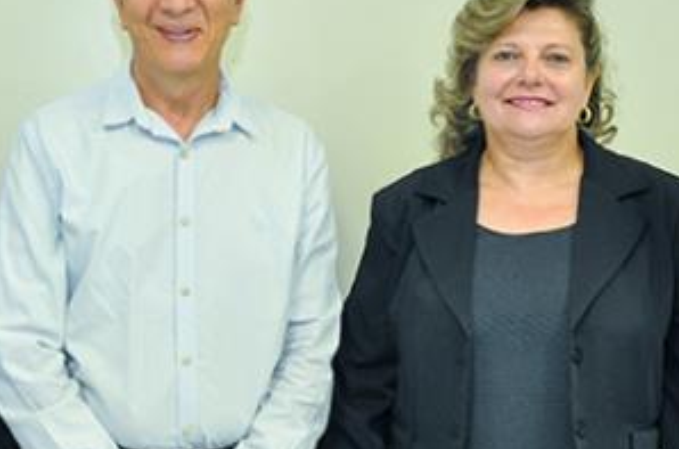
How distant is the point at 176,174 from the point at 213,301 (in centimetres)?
20

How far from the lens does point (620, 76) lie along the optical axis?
2584 mm

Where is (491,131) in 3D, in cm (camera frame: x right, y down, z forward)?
(23, -14, 185)

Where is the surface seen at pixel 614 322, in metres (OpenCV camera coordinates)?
(0.40, 0.14, 1.71)

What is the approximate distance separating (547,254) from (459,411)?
0.88ft

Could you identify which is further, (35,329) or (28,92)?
(28,92)

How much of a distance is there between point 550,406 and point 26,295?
0.78m

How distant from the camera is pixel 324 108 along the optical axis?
248 cm

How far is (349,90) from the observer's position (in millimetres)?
2484

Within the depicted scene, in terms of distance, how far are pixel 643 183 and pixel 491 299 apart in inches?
11.7

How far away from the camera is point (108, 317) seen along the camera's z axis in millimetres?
1785

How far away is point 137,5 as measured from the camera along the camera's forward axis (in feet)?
5.89

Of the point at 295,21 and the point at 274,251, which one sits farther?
the point at 295,21

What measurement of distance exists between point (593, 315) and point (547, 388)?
0.12 m

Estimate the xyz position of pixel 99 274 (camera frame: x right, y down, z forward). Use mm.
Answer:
(-359, 76, 1786)

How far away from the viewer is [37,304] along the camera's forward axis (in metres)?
1.73

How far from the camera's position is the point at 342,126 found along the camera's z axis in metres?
2.49

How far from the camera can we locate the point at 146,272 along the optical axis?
180 cm

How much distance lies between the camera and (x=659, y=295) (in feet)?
5.76

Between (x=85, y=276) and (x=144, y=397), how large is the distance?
202 millimetres
